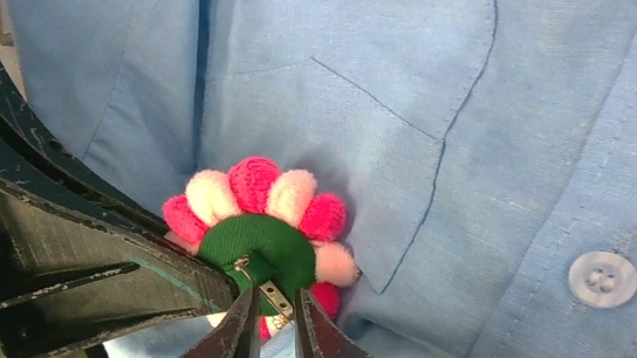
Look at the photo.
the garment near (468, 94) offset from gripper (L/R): 0.052 m to the right
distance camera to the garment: 0.122 m
